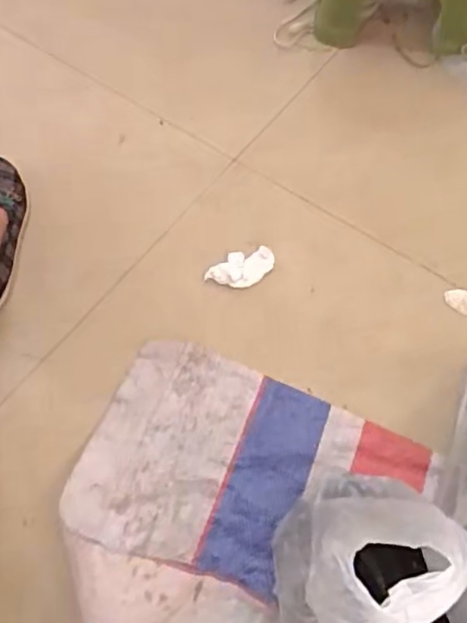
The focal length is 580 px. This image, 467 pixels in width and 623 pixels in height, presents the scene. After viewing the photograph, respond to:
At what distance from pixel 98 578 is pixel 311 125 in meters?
0.64

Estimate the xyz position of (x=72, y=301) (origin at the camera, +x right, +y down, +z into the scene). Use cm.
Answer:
(-20.3, -1.7, 77.5)

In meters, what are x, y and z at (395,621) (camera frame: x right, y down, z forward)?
(0.084, 0.156, 0.319)

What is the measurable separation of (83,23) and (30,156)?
341 mm

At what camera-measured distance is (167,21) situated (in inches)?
40.07

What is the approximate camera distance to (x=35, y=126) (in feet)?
3.02

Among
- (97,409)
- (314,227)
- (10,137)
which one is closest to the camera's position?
(97,409)

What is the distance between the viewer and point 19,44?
38.74 inches

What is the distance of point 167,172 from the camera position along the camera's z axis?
851 mm

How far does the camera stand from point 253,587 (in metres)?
0.61

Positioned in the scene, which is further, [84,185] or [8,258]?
[84,185]

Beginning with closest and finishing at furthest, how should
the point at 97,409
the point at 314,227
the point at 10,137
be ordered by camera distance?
the point at 97,409 < the point at 314,227 < the point at 10,137

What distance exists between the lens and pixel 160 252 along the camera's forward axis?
0.79 metres

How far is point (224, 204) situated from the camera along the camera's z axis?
816 mm

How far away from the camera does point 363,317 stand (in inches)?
28.91

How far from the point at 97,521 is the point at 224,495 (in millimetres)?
131

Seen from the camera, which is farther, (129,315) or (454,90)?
(454,90)

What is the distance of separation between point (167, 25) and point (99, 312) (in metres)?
0.57

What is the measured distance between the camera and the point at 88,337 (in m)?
0.75

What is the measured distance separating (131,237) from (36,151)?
0.808 ft

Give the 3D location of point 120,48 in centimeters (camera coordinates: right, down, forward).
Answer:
(-20.8, -48.3, 104.0)

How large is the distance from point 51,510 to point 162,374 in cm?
17.5
